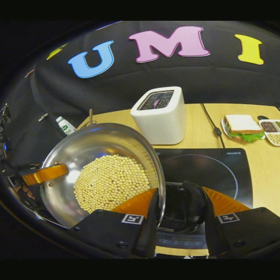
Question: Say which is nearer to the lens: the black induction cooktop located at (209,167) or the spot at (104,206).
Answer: spot at (104,206)

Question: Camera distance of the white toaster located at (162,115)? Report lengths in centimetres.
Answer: 25.2

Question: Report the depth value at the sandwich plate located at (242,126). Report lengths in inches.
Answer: 9.3

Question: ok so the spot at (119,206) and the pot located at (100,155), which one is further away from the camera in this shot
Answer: pot located at (100,155)

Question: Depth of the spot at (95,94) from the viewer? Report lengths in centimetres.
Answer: 71.7

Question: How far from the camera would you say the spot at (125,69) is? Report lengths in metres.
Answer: 0.509

